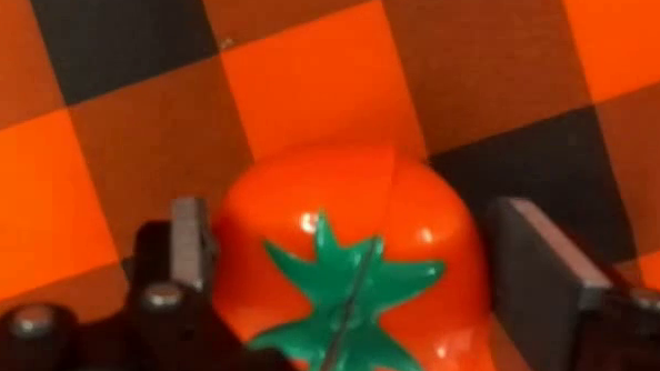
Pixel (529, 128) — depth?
Its depth is about 21.9cm.
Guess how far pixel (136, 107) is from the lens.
20.6cm.
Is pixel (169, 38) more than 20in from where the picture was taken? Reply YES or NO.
NO
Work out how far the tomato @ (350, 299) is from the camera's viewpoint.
I'd say 15.4cm.
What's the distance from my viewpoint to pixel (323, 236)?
Maybe 15.6cm.
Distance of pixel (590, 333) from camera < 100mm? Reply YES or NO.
NO
